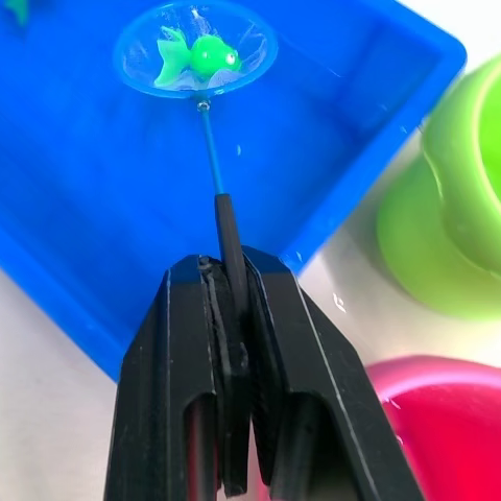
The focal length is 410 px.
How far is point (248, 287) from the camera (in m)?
0.074
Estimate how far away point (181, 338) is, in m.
0.061
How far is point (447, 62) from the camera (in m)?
0.169
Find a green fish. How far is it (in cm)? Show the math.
Pixel: (209, 56)
Opposite edges: (161, 56), (241, 62)
Apparent size = sqrt((241 - 161)**2 + (62 - 56)**2) = 80 px
Physical size ~ 3.4 cm
Depth = focal length * physical size / apparent size = 410 * 3.4 / 80 = 17.4 cm
